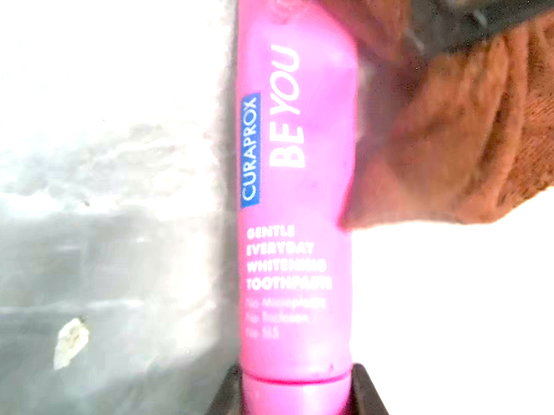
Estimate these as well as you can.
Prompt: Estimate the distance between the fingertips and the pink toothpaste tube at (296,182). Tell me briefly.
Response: About 5.3 centimetres from the pink toothpaste tube at (296,182).

